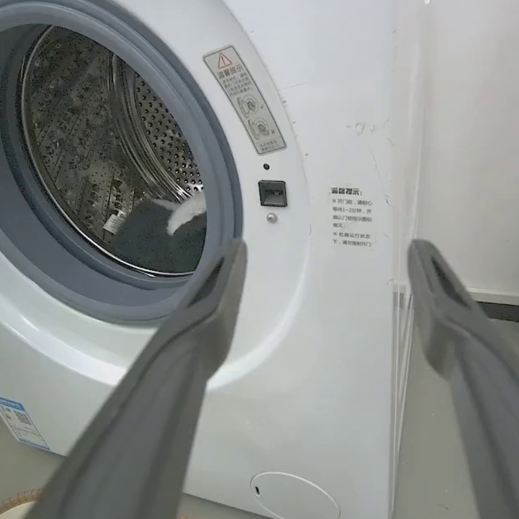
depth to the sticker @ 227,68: 296 mm
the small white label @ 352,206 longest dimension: 47 mm
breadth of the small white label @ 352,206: 31 mm
